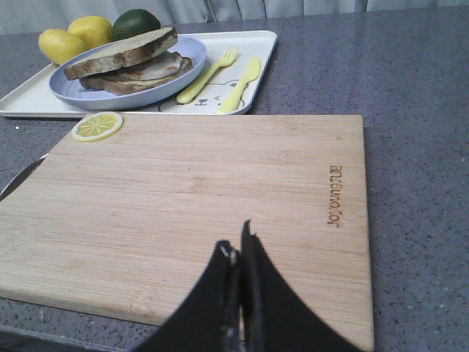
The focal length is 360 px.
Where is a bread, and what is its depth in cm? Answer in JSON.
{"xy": [126, 53], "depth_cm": 45.1}
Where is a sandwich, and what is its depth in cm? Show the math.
Position in the image: (135, 64)
Endpoints: (79, 81), (175, 52)
Span in pixels = √((175 − 79)² + (81 − 52)²) = 100 px
Physical span ≈ 14.0 cm
Distance = focal length × physical span ÷ span in pixels = 360 × 14.0 ÷ 100 = 50.4 cm
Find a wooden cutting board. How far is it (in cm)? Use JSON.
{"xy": [111, 229], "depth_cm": 29.5}
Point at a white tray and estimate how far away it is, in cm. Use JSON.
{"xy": [31, 100], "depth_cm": 54.5}
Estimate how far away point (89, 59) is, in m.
0.484
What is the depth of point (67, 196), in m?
0.336
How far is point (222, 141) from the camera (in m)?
0.369
